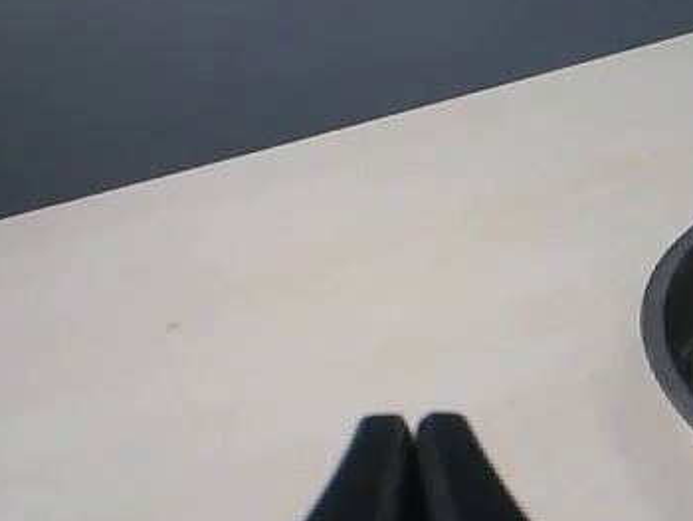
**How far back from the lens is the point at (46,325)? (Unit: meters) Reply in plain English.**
I'd say 0.536m.

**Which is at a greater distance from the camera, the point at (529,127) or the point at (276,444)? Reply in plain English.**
The point at (529,127) is the farther one.

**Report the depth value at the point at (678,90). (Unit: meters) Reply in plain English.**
The camera is 0.637m from the point at (678,90).

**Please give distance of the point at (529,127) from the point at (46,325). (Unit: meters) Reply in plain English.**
The distance is about 0.321m.

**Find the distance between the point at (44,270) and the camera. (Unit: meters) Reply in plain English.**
It's about 0.591m away.

